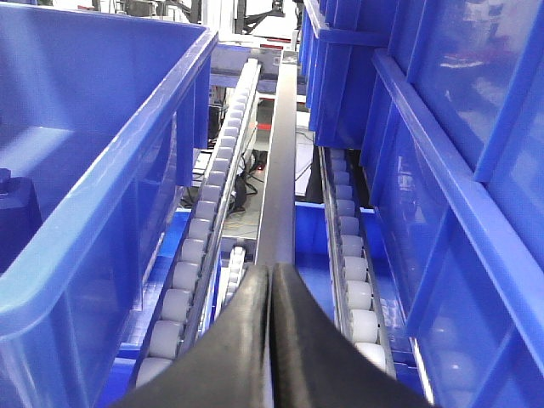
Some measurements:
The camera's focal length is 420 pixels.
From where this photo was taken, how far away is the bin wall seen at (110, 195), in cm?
Maybe 22.5 centimetres.
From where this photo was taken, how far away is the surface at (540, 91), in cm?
Maybe 21.8 centimetres.
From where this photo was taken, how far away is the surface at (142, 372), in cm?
Maybe 33.7 centimetres.
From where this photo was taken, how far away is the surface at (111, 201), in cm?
Maybe 22.6 centimetres.
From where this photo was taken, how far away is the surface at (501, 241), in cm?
Maybe 21.6 centimetres.
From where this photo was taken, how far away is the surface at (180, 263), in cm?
Maybe 42.1 centimetres.
